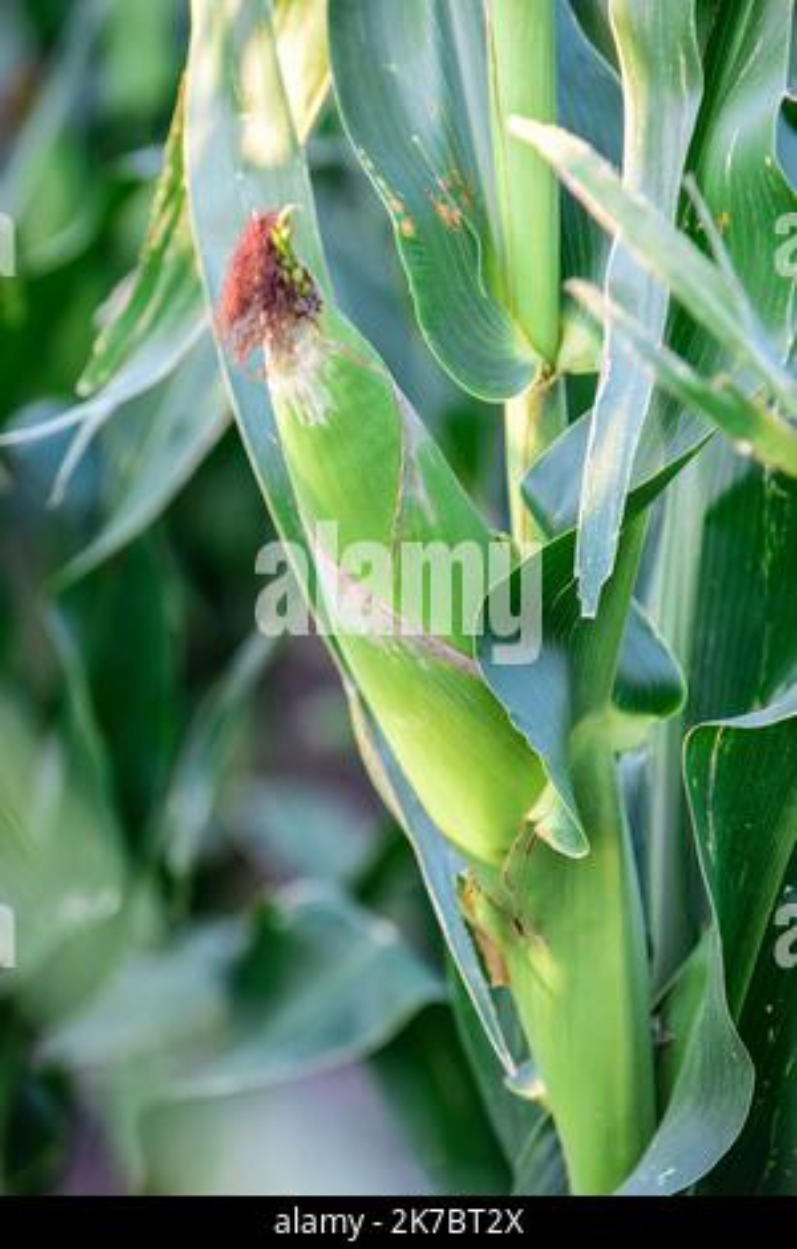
Q: Let's figure out how wide the green corn husk is. I need it in cm. Roughly is fine. Just the number.
A: 6
Q: Along the viewing direction, how far away is the green corn husk? I need it in cm. Roughly is fine. Just the number.
A: 102
Q: What's the end-to-end length of the green corn husk? I need it in cm. Roughly is fine. Just the number.
A: 23
